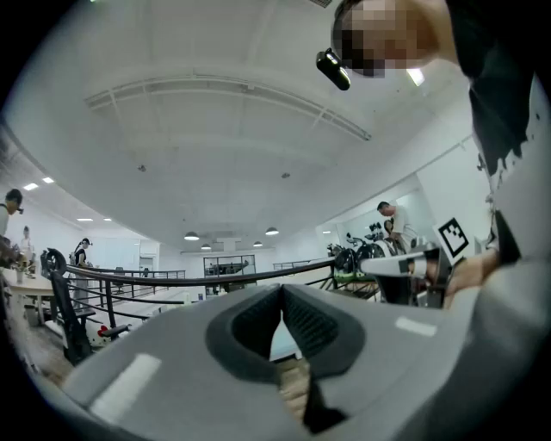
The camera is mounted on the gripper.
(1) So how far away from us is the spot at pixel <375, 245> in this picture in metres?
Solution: The camera is 1.32 m from the spot at pixel <375, 245>.
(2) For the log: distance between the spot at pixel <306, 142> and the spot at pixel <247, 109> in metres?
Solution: Around 1.54 m.
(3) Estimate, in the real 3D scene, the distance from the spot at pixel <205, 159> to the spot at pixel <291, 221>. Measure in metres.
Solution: roughly 4.44 m
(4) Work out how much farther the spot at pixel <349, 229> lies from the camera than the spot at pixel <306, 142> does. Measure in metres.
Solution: Something like 2.57 m.
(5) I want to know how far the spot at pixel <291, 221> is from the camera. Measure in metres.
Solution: Roughly 6.19 m from the viewpoint.
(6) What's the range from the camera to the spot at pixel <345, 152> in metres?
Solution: Its depth is about 3.19 m.
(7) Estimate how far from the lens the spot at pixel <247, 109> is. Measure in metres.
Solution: Maybe 1.93 m.
